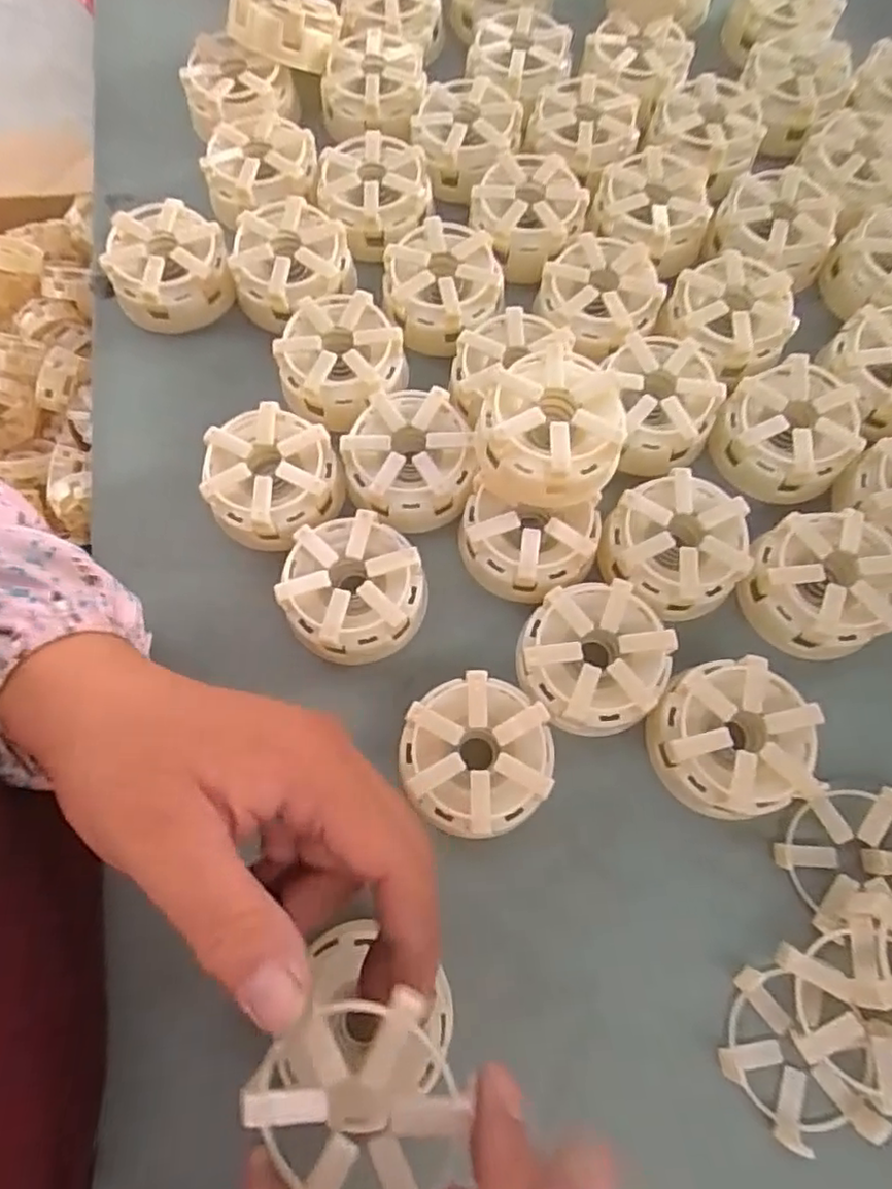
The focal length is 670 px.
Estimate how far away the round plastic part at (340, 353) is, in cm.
35.0
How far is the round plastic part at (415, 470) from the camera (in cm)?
33.0
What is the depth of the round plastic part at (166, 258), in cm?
37.3
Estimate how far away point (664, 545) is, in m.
0.299
